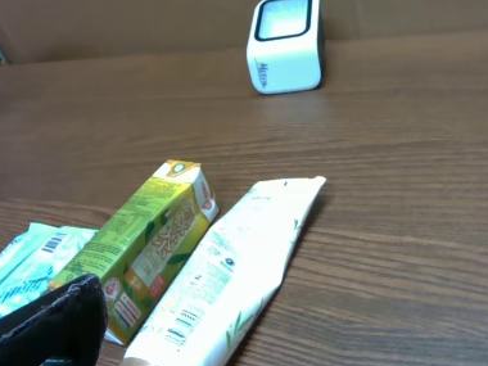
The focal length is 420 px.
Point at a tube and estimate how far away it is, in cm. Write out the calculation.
Pixel: (226, 283)
Edge pixels: (190, 258), (262, 308)
Size in the image = √((262 - 190)² + (308 - 258)²) = 88 px
Physical size ≈ 5.8 cm
Depth = focal length · physical size / size in the image = 420 · 5.8 / 88 = 27.7 cm
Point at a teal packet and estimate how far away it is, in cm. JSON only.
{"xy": [9, 284], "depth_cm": 31.8}
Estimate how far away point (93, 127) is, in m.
0.571
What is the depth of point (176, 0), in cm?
70.1
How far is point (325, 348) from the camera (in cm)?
25.5
